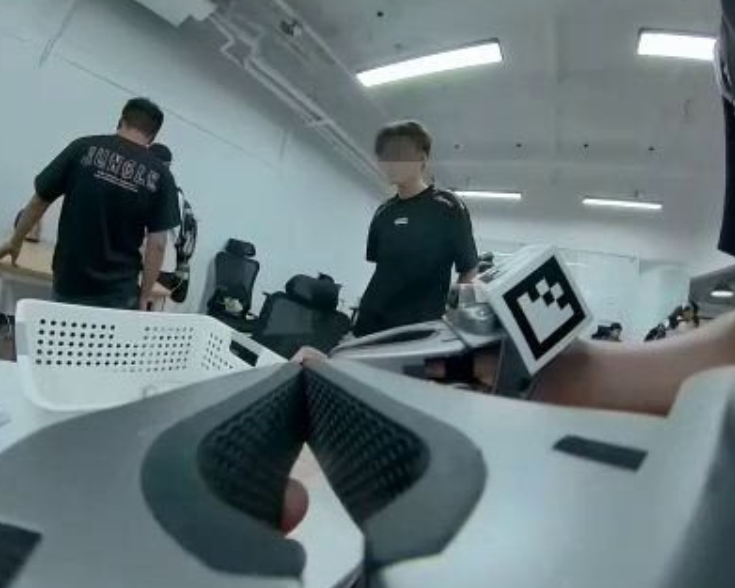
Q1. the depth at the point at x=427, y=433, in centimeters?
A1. About 7.9 centimeters.

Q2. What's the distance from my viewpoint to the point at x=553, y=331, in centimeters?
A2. About 19.3 centimeters.

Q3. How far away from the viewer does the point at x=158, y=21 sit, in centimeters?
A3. About 132.5 centimeters.

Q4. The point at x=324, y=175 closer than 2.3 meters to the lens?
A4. No.

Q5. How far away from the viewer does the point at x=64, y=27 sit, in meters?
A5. About 0.737 meters.

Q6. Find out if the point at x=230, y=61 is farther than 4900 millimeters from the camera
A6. No.

